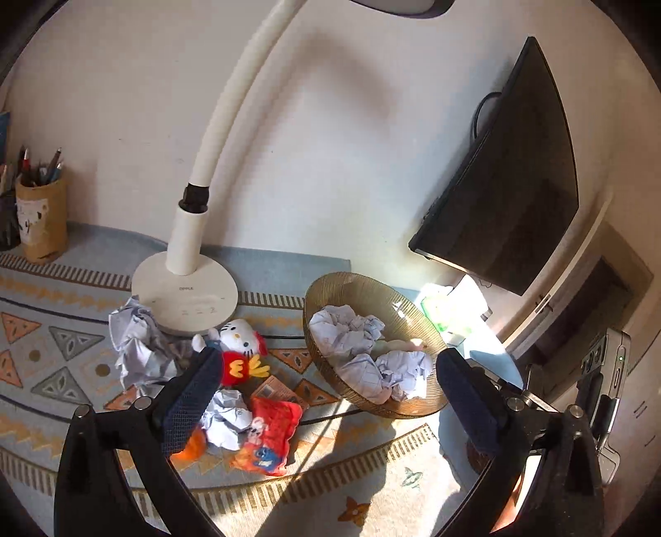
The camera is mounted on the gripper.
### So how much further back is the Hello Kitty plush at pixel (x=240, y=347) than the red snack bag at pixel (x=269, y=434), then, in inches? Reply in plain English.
About 2.4 inches further away.

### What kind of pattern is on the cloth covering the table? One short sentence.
It has a geometric pattern of triangles, zigzags and striped bands.

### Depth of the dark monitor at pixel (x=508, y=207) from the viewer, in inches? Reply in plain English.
That's 18.3 inches.

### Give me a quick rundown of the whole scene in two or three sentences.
A two-fingered black gripper is over a table covered with a patterned cloth, with a white lamp standing near the wall. Crumpled paper, a small plush and a red packet lie on the cloth, and a bowl to the right holds more crumpled paper. A dark screen is mounted on the wall at the upper right.

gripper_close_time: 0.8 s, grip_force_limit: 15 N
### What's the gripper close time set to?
The gripper close time is 0.8 s.

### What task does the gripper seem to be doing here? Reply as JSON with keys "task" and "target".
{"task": "moving crumpled paper into a container", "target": "bowl"}

